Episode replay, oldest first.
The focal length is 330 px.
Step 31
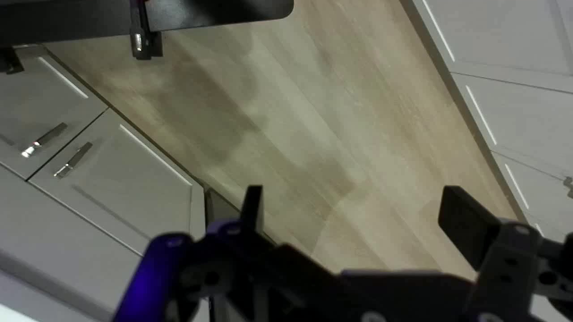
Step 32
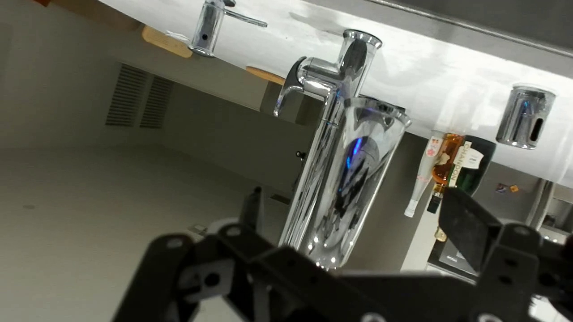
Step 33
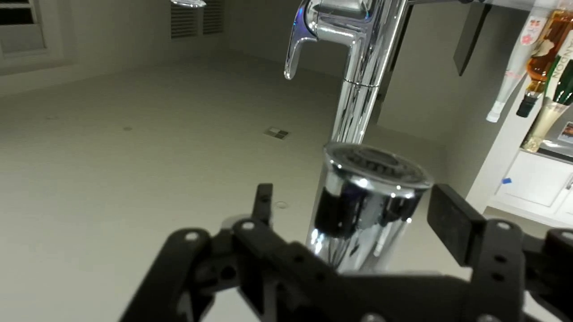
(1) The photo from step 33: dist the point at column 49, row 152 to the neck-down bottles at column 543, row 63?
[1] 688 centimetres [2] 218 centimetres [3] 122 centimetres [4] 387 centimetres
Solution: 4
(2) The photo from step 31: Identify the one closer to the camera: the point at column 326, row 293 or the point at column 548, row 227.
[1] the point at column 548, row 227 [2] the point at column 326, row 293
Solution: 2
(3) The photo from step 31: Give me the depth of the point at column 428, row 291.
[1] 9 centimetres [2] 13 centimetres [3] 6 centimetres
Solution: 1
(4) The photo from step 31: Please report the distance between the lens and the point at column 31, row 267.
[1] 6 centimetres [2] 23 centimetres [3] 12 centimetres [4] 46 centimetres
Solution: 4
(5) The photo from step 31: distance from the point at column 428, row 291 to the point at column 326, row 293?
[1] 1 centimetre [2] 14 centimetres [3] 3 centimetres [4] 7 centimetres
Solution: 3
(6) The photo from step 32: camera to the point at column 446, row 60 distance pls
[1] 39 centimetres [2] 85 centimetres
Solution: 1
